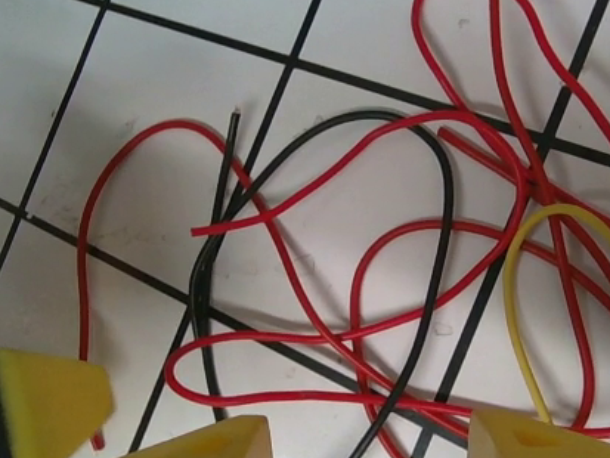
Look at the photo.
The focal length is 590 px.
Q1. Work out how far the point at (206, 50) is from the camera's viewpoint. [cm] A rough figure will do.
A1. about 24 cm

Q2. Which sits in front relative to the camera, the point at (538, 22) or the point at (146, 386)?
A2. the point at (538, 22)

Q3. What distance is there between the point at (538, 22) and the point at (587, 352) (cm)? A rough figure will do.
A3. about 11 cm

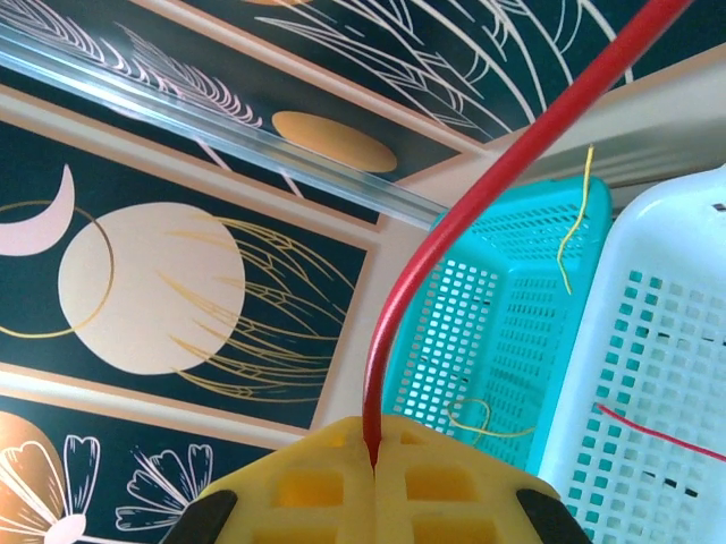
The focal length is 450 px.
Q4. Work out how far the point at (432, 167) is from the camera's viewpoint. [cm] A rough figure will do.
A4. about 58 cm

Q5. Which sits in front relative to the camera, the point at (195, 296) or the point at (160, 71)?
A5. the point at (160, 71)

Q6. What distance is there between the point at (432, 167) and the point at (195, 296) (cm)? A rough figure will do.
A6. about 39 cm

